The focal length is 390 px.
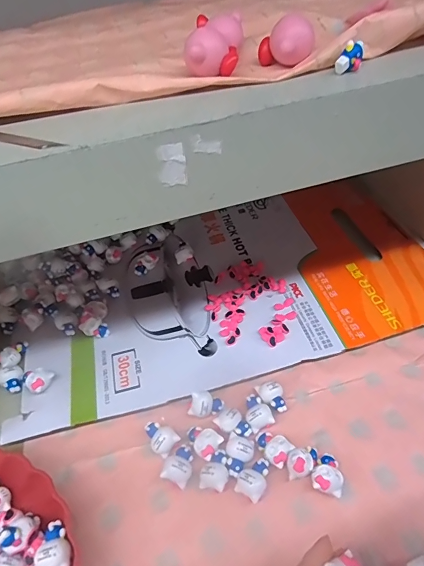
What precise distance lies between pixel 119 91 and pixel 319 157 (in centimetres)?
13.4

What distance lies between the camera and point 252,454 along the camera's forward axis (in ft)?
1.151

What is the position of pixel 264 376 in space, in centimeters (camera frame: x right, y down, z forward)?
(5.5, 9.7, 40.6)

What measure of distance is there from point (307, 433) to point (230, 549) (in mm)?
119

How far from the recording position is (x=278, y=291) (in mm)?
478

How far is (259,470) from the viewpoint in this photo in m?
0.339

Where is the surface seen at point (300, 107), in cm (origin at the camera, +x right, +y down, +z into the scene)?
(5.3, -10.4, 23.2)

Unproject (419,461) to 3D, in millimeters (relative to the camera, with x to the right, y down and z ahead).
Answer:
(186, 160, 348)

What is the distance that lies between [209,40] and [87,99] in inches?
3.30

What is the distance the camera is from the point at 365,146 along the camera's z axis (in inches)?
10.45

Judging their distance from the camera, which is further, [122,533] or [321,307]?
[321,307]

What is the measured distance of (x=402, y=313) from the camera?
1.436 ft

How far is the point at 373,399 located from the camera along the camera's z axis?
39.2 cm

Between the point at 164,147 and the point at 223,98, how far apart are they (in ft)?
0.194

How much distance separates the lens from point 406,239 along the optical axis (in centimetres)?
52.0

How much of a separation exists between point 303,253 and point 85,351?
0.305 meters

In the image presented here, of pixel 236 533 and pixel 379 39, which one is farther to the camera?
pixel 236 533

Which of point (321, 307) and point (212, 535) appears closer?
point (212, 535)

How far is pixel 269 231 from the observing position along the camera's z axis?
0.561 metres

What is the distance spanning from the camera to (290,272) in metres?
0.499

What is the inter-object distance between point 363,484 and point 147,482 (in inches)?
7.53

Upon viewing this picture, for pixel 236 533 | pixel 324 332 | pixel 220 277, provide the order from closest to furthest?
pixel 236 533, pixel 324 332, pixel 220 277

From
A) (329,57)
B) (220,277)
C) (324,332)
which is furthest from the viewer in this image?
(220,277)
